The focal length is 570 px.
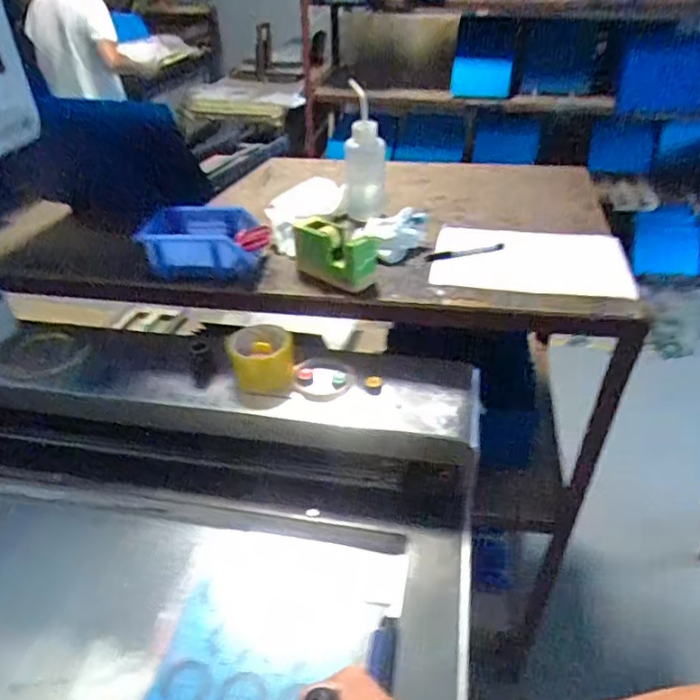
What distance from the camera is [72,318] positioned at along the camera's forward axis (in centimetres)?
163.8

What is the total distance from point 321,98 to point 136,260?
6.567 feet

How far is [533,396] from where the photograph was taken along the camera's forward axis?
3.090 feet

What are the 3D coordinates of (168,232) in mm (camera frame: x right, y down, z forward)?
(-270, -175, 848)

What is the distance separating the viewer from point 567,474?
1044 mm

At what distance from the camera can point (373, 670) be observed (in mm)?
638

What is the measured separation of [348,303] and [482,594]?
0.768m

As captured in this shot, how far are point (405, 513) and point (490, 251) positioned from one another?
17.65 inches

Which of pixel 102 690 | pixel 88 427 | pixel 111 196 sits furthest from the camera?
pixel 111 196

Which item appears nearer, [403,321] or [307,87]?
[403,321]

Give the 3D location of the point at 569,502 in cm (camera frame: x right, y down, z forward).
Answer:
(41.4, 28.8, 107.5)

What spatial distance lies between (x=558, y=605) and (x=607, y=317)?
4.260 feet

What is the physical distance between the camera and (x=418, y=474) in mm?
802

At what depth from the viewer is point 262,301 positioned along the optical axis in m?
0.864

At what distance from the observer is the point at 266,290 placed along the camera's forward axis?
2.799 ft

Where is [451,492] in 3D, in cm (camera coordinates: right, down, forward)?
(14.4, 20.3, 81.1)

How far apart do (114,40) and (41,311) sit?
55.10 inches

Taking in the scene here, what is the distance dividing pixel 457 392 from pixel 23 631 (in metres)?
0.712

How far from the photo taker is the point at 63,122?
94.5cm

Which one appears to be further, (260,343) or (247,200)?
(247,200)

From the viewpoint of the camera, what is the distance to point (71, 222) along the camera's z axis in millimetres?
1069

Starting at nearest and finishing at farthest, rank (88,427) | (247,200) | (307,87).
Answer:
(88,427) → (247,200) → (307,87)

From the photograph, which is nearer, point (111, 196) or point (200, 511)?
point (200, 511)
